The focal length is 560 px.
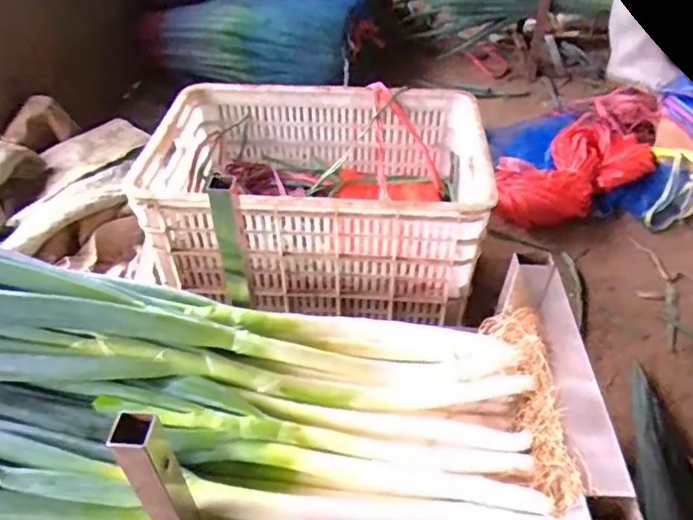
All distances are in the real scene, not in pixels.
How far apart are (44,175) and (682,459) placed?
125.3 centimetres

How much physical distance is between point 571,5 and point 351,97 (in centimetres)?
120.6

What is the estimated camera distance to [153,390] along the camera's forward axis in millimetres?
543

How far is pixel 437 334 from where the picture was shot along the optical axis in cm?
65.6

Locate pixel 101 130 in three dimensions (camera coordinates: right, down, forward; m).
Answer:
(-0.504, -0.268, 1.158)

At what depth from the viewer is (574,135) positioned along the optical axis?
4.057ft

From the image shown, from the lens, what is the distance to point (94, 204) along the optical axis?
102.5cm

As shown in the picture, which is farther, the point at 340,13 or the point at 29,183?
the point at 340,13

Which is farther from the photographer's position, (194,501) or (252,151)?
(252,151)

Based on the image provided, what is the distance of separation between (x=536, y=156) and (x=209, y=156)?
31.22 inches

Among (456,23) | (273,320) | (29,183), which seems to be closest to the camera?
(273,320)

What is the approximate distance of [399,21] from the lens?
1.717 m

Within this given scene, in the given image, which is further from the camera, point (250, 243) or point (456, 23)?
point (456, 23)

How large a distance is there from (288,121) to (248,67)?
58.0cm

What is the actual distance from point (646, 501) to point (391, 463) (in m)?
0.402

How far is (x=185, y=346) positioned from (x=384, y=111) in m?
0.575

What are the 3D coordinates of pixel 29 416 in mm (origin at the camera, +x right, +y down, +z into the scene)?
(-289, 143, 512)

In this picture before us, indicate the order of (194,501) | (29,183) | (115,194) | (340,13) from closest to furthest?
(194,501), (115,194), (29,183), (340,13)

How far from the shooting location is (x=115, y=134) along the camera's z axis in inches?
45.89

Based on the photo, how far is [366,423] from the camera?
0.572m

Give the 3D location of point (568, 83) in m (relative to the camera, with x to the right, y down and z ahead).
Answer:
(0.650, -0.515, 1.642)

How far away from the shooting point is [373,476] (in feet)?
1.757

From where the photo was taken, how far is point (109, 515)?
0.479 m
